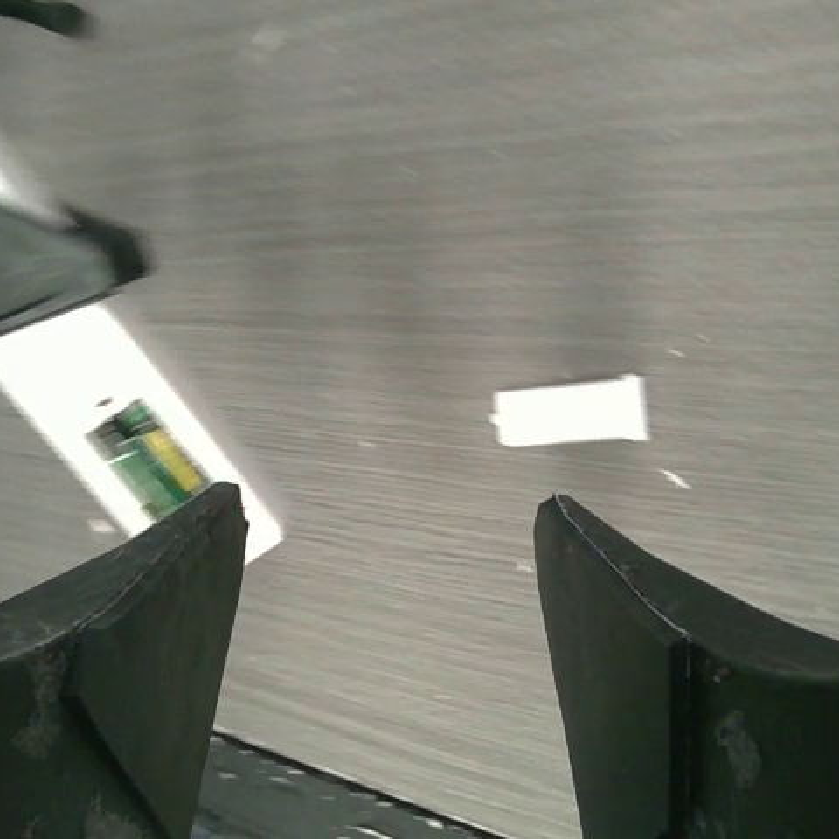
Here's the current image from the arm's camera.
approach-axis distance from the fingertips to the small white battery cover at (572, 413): 12.4cm
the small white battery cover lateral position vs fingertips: 7.4cm right
